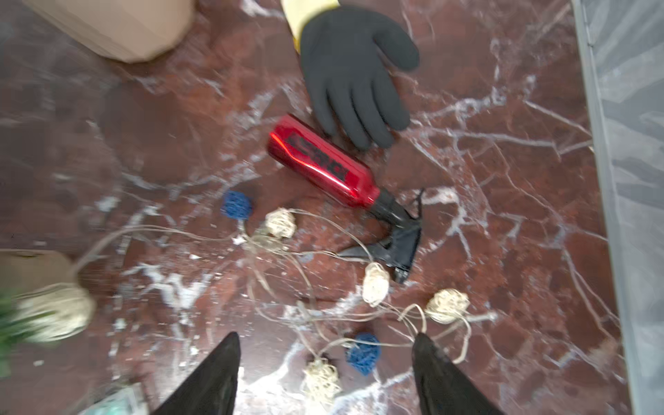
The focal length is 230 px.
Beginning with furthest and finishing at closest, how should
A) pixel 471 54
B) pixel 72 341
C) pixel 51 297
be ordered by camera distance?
pixel 471 54
pixel 72 341
pixel 51 297

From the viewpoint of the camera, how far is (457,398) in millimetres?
65

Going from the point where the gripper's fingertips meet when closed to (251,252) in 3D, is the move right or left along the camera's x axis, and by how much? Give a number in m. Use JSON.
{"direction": "left", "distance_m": 0.081}

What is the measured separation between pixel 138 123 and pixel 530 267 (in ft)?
1.56

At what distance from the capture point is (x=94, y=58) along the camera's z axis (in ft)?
0.99

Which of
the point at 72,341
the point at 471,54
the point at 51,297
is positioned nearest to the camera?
the point at 51,297

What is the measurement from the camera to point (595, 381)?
23.1 cm

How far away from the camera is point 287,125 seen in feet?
0.77

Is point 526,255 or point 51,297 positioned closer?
point 51,297

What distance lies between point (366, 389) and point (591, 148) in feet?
1.20

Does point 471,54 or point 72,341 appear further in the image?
point 471,54

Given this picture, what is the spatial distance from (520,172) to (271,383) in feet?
1.14

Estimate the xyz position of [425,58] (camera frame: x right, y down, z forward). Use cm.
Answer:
(13.0, -18.1, 30.0)

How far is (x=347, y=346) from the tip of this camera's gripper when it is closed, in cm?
16.4

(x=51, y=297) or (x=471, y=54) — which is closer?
(x=51, y=297)

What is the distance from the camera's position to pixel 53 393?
0.23m

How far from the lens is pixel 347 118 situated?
0.852 ft

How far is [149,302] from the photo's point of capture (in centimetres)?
24.6

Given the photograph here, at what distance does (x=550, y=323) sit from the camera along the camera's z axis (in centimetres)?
24.1

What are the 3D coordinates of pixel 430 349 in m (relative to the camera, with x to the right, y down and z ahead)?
(0.037, 0.046, 0.082)

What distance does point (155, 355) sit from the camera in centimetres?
23.6

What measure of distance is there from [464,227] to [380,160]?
0.12 meters

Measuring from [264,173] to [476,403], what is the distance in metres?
0.25

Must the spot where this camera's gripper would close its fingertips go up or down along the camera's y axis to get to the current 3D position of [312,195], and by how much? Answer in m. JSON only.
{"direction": "up", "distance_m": 0.065}

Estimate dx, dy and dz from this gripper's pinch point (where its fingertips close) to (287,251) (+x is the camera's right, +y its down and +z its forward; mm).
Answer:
(-41, -7, 161)

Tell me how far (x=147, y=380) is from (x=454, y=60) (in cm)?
48.7

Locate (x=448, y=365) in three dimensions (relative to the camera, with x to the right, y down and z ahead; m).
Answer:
(0.040, 0.047, 0.074)
